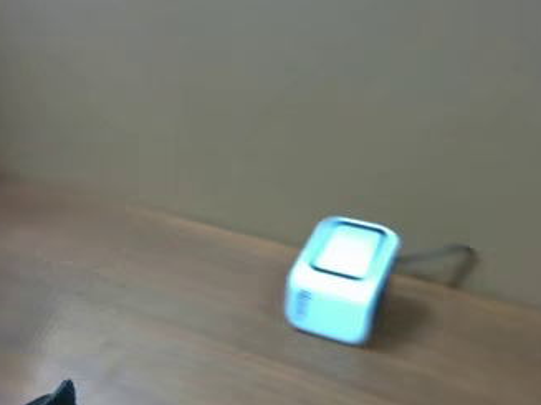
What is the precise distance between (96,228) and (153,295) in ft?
0.69

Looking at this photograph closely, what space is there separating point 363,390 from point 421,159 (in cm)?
28.6

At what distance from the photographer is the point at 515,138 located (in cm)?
56.3

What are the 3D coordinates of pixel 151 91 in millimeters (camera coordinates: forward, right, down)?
(804, -168, -158)

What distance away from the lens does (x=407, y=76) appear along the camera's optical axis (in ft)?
1.99

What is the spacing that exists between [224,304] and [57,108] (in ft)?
1.63

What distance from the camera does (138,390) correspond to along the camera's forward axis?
48.1 cm

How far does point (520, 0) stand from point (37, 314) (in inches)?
23.51

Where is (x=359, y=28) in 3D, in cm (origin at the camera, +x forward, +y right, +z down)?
(61.7, 10.4, -19.9)

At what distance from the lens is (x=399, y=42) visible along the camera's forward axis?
1.963ft

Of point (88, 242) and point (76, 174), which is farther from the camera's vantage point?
point (76, 174)

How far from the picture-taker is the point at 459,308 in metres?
0.61

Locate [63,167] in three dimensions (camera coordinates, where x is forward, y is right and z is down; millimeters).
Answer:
(952, -344, -57)

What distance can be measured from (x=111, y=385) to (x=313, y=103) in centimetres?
39.6

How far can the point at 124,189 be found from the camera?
89.6cm

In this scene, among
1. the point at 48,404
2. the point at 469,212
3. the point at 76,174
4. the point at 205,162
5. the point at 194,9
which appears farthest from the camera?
the point at 76,174

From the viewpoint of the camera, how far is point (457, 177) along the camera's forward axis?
61.1 centimetres

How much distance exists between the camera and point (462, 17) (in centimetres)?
55.5

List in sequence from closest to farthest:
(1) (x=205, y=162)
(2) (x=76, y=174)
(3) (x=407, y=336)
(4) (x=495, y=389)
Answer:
(4) (x=495, y=389), (3) (x=407, y=336), (1) (x=205, y=162), (2) (x=76, y=174)

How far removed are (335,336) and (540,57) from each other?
0.36m

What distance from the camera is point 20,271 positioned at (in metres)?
0.68

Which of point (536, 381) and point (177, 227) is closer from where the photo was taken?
point (536, 381)

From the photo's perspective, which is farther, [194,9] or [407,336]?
[194,9]
